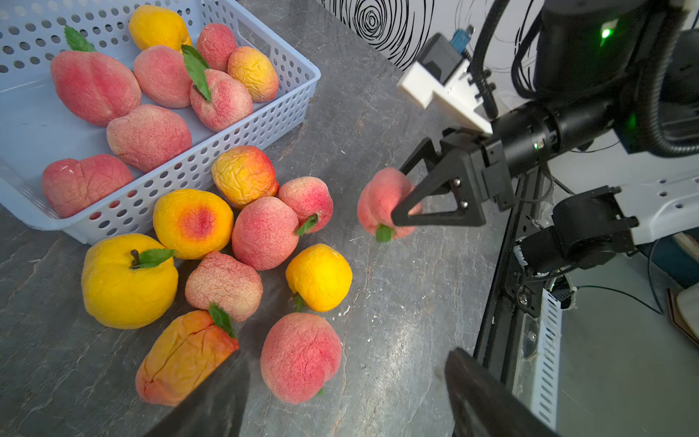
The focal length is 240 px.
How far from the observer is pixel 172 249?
213 mm

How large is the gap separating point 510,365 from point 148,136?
52.2cm

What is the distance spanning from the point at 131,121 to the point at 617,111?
1.489 feet

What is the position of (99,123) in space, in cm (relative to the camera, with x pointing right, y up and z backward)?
(-28.4, 10.5, -28.1)

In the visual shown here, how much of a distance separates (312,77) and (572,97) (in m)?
0.305

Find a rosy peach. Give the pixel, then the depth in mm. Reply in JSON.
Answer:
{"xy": [300, 357], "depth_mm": 201}

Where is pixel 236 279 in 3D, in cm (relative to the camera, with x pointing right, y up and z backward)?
(-10.2, -5.1, -22.5)

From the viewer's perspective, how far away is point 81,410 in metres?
0.197

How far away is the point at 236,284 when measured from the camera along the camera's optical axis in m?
0.222

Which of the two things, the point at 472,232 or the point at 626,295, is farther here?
the point at 626,295

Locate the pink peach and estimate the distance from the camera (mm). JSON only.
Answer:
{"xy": [378, 196], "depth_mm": 240}

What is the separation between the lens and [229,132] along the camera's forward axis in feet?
0.864

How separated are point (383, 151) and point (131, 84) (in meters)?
0.362

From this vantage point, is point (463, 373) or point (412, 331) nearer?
point (463, 373)

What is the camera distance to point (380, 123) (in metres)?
0.493

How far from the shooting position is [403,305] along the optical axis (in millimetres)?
331

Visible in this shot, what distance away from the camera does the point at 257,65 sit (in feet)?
1.145

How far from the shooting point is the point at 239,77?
1.144 feet

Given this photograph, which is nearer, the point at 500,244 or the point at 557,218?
the point at 557,218
